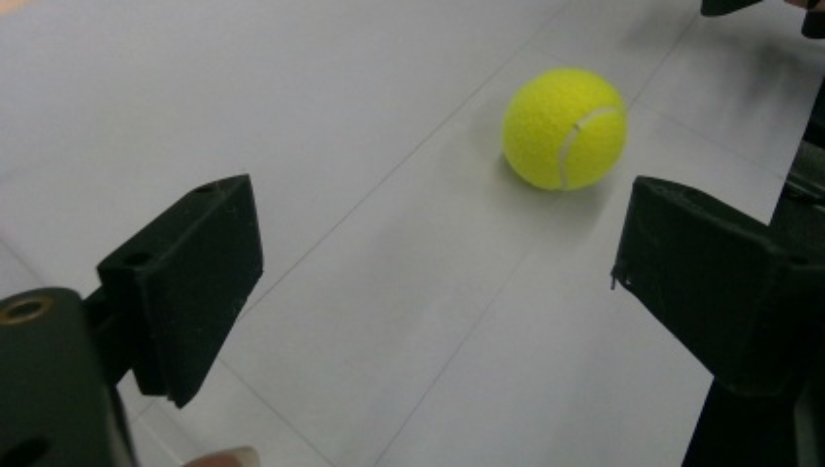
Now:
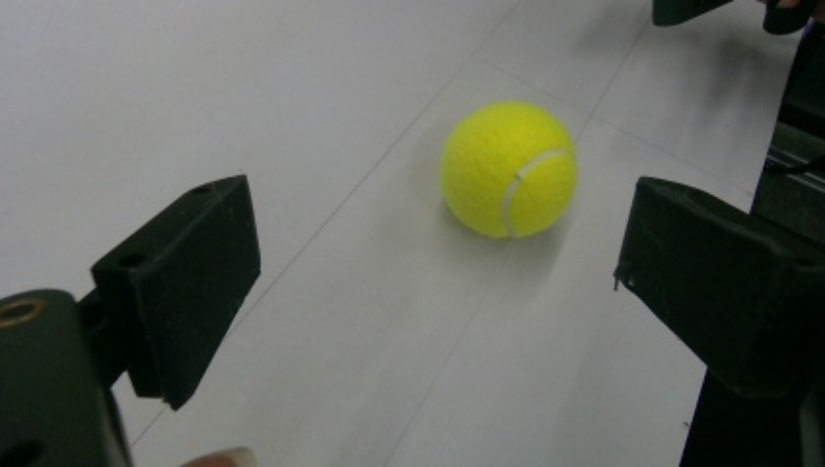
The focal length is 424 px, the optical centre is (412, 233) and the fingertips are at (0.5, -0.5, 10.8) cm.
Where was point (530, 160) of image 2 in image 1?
[588, 113]
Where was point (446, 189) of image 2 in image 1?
[507, 142]
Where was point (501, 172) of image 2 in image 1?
[561, 122]
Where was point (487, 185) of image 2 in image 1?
[548, 133]
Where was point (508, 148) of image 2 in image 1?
[569, 102]
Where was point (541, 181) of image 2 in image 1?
[597, 133]
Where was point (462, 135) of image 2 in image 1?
[527, 93]
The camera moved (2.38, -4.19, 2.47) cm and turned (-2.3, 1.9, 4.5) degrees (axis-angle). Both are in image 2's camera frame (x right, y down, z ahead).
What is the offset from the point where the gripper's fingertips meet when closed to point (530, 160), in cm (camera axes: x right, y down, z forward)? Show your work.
In image 1: (588, 113)
Lens distortion: small
Without the rotation = (588, 113) rotated by (2.3, -1.9, -4.5) degrees = (563, 83)
Shift in y = 83 - 160 = -77 px
Pixels from centre = 83 - 233 = -150 px
Depth = (focal length * move down - pixels from centre * move ahead) / shift = (424 * (-4.19) - (-150) * 2.47) / (-77) = (-1776.56 - (-370.5)) / (-77) = -1406.06 / (-77) = 18.3 cm
Right of the camera = (x - centre x) * depth / focal length = (530 - 412) * 18.3 / 424 = 5.1 cm
Down from the camera = (y - centre y) * depth / focal length = (160 - 233) * 18.3 / 424 = -3.2 cm
Offset = (right, down, depth) - fingertips = (5.1, -3.2, 18.3) - (0.5, -0.5, 10.8) = (4.6, -2.7, 7.5) cm
Between the fingers? no
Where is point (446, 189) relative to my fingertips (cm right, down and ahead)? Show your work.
In image 1: (507, 142)
Lens distortion: small
Without the rotation = (507, 142) rotated by (2.3, -1.9, -4.5) degrees = (485, 118)
Shift in y = 118 - 189 = -71 px
Pixels from centre = 118 - 233 = -115 px
Depth = (focal length * move down - pixels from centre * move ahead) / shift = (424 * (-4.19) - (-115) * 2.47) / (-71) = (-1776.56 - (-284.05)) / (-71) = -1492.51 / (-71) = 21.0 cm
Right of the camera = (x - centre x) * depth / focal length = (446 - 412) * 21.0 / 424 = 1.7 cm
Down from the camera = (y - centre y) * depth / focal length = (189 - 233) * 21.0 / 424 = -2.2 cm
Offset = (right, down, depth) - fingertips = (1.7, -2.2, 21.0) - (0.5, -0.5, 10.8) = (1.2, -1.7, 10.2) cm
Between the fingers? no
